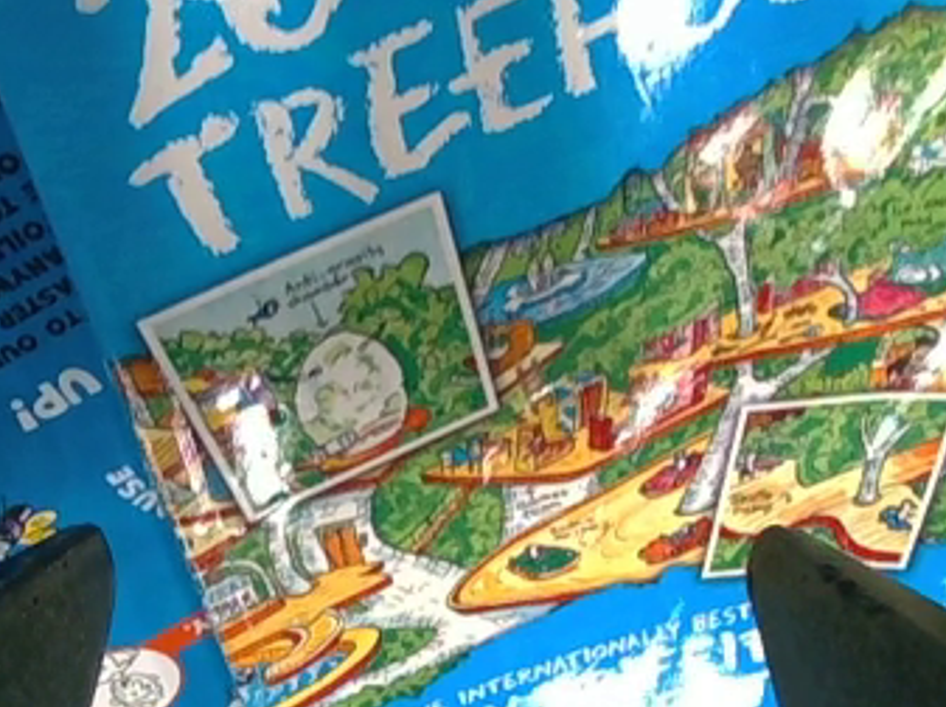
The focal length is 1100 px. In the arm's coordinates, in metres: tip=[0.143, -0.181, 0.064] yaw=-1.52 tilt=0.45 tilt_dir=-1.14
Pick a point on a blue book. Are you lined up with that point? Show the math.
Blue book: at (509, 99)
Spot straight below the gripper: (407, 490)
Offset right in the picture ≈ 0.012 m
Offset up in the picture ≈ 0.058 m
Picture right, in the arm's axes = (cos(yaw), sin(yaw)) = (cos(-1.52), sin(-1.52)) = (0.051, -0.999)
Picture up, in the arm's axes = (-sin(yaw), cos(yaw)) = (0.999, 0.051)
Move = offset right × picture right + offset up × picture up = 0.012 × (0.051, -0.999) + 0.058 × (0.999, 0.051) = (0.059, -0.009) m
New position = tip + move = (0.143, -0.181) + (0.059, -0.009) = (0.202, -0.190) m
Length of the move = √(0.059² + (-0.009)²) = 0.060 m
Lined up (within 0.02 m)? 0.060 ≥ 0.02, so no
